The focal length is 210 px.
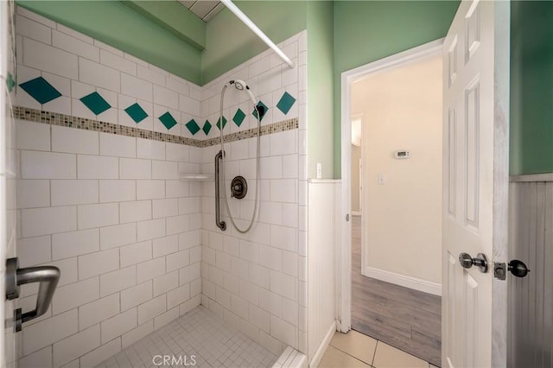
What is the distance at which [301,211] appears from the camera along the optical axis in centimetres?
122

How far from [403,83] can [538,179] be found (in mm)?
1794

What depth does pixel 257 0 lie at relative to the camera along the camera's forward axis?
1.42 meters

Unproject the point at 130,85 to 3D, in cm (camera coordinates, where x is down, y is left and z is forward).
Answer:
(-67, 99, 139)

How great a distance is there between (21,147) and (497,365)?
6.93ft

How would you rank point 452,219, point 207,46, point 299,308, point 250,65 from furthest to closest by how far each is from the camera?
point 207,46
point 250,65
point 299,308
point 452,219

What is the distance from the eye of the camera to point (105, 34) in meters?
1.29

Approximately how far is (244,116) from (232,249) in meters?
1.00

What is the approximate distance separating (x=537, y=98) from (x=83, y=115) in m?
2.25

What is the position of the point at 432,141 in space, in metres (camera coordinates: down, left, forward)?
(-0.43, -1.58, 2.08)

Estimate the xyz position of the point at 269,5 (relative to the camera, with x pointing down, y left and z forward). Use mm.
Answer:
(-1193, 49, 1371)

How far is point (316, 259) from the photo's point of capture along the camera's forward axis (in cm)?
131

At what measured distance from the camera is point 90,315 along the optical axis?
1.21 metres

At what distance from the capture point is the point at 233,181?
1509mm

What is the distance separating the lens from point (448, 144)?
106 centimetres

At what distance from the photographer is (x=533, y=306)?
85cm

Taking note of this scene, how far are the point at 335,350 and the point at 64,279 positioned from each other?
171 centimetres

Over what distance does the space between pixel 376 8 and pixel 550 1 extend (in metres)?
0.86

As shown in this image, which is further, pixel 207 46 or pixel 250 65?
pixel 207 46

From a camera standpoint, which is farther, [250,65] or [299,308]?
[250,65]

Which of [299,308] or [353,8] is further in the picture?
[353,8]

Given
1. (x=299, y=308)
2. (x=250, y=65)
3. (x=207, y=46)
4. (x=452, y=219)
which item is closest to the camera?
(x=452, y=219)

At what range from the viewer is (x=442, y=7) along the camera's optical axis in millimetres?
1177
